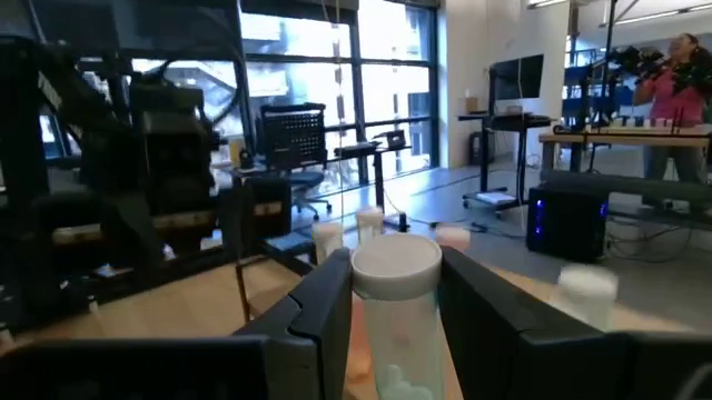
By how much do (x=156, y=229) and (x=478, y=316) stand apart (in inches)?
12.18

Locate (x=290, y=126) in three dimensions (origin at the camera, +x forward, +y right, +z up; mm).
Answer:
(2419, -487, 495)

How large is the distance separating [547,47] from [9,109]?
5.453 metres

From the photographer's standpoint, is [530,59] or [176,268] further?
[530,59]

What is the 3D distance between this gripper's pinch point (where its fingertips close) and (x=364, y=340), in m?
0.130

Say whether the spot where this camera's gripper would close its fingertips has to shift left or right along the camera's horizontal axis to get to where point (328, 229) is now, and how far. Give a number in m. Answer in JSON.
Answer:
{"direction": "left", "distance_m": 0.039}

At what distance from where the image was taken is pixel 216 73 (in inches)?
137.21

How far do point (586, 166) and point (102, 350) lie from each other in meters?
3.671

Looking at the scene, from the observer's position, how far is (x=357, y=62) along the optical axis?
171.55 inches

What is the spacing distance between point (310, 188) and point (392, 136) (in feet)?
3.920

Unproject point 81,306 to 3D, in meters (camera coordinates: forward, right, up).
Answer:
(0.588, -0.465, -0.175)

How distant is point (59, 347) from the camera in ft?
0.115

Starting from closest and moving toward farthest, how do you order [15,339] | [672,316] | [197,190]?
[197,190] → [15,339] → [672,316]

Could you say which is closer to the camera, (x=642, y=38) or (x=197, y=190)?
(x=197, y=190)

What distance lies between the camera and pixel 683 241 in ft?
8.555

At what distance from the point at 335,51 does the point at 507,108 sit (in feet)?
6.801

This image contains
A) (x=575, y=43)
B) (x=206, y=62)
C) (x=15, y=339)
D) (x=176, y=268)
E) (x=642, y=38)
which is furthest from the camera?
(x=575, y=43)

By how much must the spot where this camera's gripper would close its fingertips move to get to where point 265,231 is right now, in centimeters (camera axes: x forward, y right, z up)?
(21.7, -9.9, -1.0)

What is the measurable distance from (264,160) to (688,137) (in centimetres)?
264.1

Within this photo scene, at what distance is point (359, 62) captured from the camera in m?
4.379

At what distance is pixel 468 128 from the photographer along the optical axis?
519.0 cm

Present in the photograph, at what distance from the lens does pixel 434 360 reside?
10.7 centimetres

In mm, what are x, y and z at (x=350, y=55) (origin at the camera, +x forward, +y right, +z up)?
(4290, -149, 1729)

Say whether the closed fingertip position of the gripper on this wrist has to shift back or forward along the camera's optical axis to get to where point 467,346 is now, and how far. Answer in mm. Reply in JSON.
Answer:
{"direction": "back", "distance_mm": 30}

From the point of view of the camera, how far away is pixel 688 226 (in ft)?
7.876

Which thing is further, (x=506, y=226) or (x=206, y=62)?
(x=206, y=62)

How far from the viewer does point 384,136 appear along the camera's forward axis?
3.152 meters
